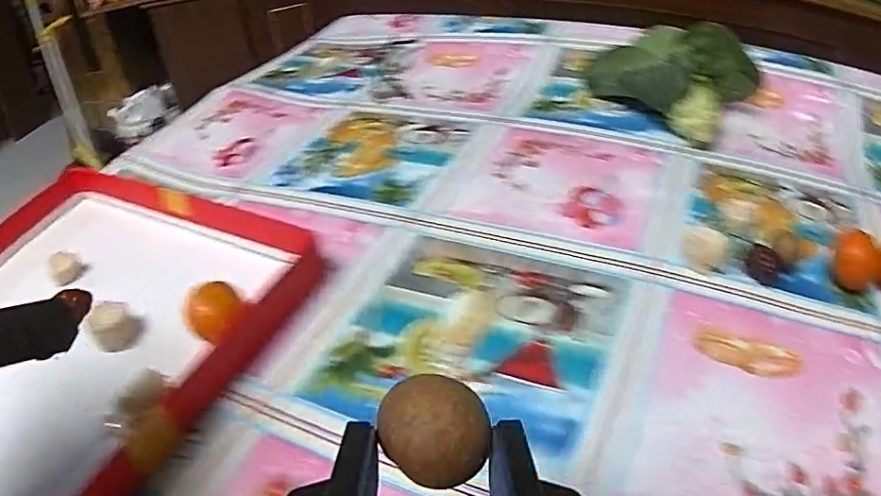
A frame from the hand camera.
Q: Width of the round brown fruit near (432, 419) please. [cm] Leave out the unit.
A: 2.4
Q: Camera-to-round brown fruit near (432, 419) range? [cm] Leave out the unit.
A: 11.1
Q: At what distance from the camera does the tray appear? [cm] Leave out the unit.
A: 21.1
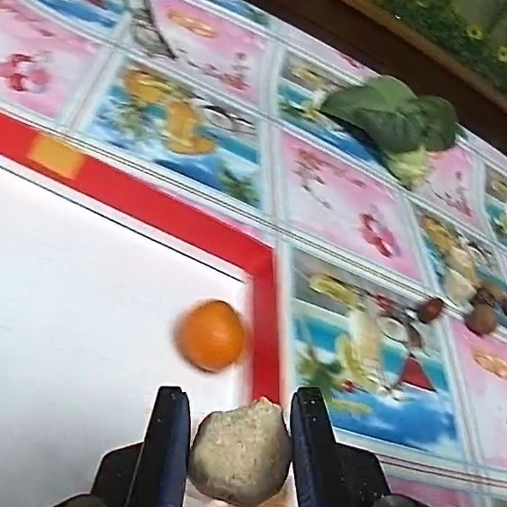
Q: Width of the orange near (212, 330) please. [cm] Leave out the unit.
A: 2.9
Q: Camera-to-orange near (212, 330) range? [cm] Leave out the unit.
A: 22.7
